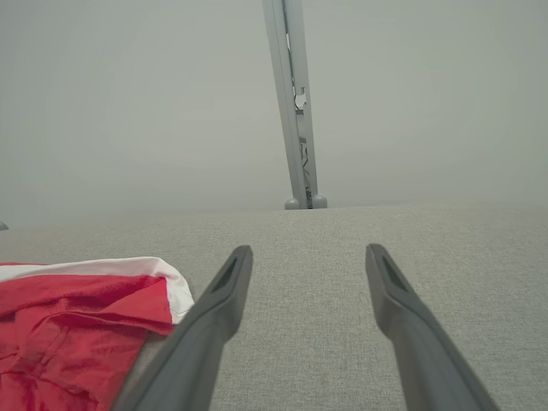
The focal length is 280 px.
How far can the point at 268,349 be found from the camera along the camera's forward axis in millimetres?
222

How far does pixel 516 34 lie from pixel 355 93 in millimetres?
319

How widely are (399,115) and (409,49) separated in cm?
12.4

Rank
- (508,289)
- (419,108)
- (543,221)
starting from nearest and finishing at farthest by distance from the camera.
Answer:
(508,289) → (543,221) → (419,108)

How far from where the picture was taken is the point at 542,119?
0.548 m

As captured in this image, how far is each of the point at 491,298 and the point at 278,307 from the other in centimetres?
19.7

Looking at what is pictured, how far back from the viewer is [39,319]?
22.2 centimetres

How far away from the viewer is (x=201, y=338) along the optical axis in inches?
2.67

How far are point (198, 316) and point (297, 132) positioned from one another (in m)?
0.636

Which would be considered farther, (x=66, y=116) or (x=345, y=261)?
(x=66, y=116)

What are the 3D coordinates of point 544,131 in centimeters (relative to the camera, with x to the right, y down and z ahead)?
(59.4, -16.8, 55.7)

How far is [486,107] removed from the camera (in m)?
0.565

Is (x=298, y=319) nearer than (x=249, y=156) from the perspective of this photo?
Yes

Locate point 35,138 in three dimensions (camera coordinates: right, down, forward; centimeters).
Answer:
(-61.1, -16.9, 78.6)

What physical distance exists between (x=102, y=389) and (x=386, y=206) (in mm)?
386

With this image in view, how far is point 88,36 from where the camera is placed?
25.43 inches

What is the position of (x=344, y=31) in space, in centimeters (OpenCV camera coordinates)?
(13.8, -34.1, 56.2)

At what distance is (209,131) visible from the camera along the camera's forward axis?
700 mm

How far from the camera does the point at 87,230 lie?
0.492 metres

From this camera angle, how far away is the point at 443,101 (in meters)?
0.578

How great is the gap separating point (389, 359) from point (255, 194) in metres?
0.601

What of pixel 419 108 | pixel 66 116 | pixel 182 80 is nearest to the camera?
pixel 419 108

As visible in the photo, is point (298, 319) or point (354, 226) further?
point (354, 226)
